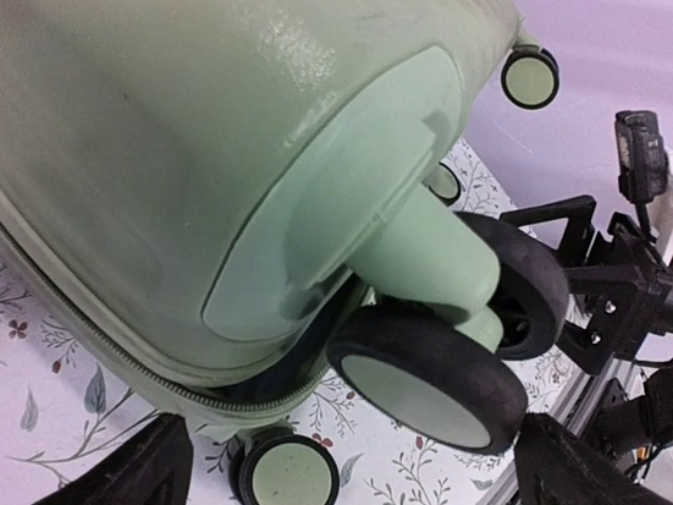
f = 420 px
For a straight-on approach to the wheel at (434, 379), what lateral and vertical repositioning does the gripper need first?
Options: 0.02 meters to the right, 0.02 meters down | 0.02 meters to the right, 0.02 meters up
Answer: 0.02 meters to the right, 0.02 meters up
